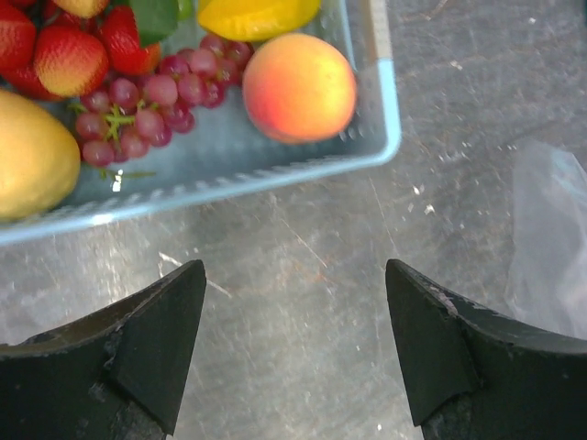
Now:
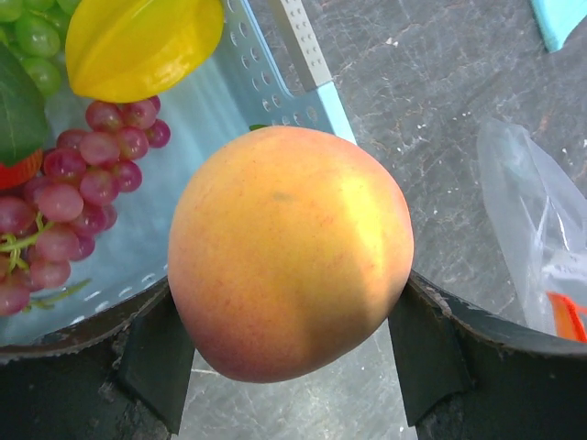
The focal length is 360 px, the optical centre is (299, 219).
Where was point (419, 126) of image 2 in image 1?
[464, 143]
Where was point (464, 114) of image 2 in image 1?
[510, 147]
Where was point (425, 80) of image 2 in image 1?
[479, 105]
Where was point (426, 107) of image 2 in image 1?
[474, 129]
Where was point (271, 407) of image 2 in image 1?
[265, 348]
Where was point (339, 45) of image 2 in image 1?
[409, 54]
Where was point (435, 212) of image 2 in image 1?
[461, 226]
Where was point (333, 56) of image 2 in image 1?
[402, 61]
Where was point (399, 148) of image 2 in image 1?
[441, 157]
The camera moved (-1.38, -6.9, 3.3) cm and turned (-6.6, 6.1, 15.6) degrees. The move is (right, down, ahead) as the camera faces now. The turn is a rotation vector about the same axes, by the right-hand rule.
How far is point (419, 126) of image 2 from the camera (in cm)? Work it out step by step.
Same point in image 1: (464, 143)
Lens distortion: small
Corrected for the turn = (464, 143) rotated by (6.6, -6.1, -15.6) degrees = (394, 66)
Shift in y = 66 - 126 = -60 px
Pixels from centre = 66 - 219 = -153 px
Depth = (focal length · move down - pixels from centre · move ahead) / shift = (360 · (-6.9) - (-153) · 3.3) / (-60) = (-2484 - (-504.9)) / (-60) = -1979.1 / (-60) = 33.0 cm
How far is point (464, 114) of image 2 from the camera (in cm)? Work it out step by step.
Same point in image 1: (510, 147)
Lens distortion: small
Corrected for the turn = (510, 147) rotated by (6.6, -6.1, -15.6) degrees = (437, 59)
Shift in y = 59 - 114 = -55 px
Pixels from centre = 59 - 219 = -160 px
Depth = (focal length · move down - pixels from centre · move ahead) / shift = (360 · (-6.9) - (-160) · 3.3) / (-55) = (-2484 - (-528)) / (-55) = -1956 / (-55) = 35.6 cm
